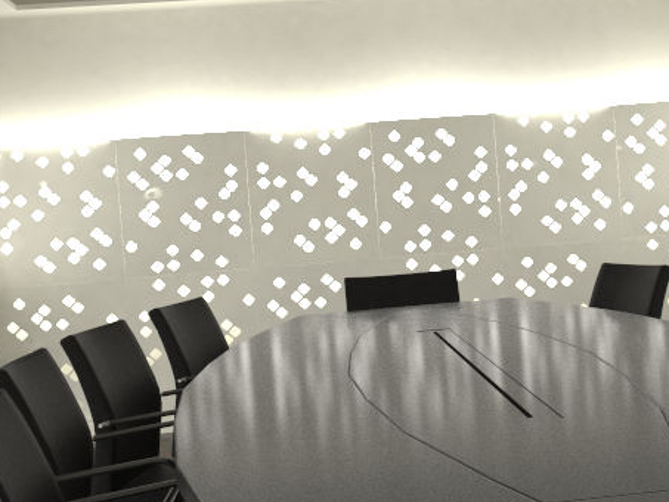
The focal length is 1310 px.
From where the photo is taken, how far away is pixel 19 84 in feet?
20.8

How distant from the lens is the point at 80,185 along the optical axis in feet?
20.4

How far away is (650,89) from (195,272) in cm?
241

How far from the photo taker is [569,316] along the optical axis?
3.65 meters

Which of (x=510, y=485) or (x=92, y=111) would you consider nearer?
(x=510, y=485)

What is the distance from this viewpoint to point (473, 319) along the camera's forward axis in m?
3.81

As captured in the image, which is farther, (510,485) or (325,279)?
(325,279)

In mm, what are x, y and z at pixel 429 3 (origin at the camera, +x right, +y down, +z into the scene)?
(463, -1214, 6377)

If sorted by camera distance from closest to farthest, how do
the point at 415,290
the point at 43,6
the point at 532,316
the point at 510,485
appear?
the point at 510,485 < the point at 532,316 < the point at 415,290 < the point at 43,6

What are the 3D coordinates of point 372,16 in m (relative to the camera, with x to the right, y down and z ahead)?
(0.19, -1.14, 6.37)

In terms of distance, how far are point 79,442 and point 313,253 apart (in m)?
3.41

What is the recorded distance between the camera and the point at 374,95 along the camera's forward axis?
6.38 metres

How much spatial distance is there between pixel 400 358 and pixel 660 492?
1546mm

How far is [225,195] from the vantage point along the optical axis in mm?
6379

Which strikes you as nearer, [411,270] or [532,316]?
[532,316]

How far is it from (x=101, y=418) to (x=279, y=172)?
315 cm

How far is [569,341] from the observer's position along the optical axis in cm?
305

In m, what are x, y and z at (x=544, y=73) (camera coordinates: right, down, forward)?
(1.04, -0.88, 6.40)

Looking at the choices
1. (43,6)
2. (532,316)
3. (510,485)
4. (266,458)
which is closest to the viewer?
(510,485)

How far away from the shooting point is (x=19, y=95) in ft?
20.8

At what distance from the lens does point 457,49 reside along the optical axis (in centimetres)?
639

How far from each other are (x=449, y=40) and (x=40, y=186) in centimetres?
206

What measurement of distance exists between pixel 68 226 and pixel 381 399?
4052 mm
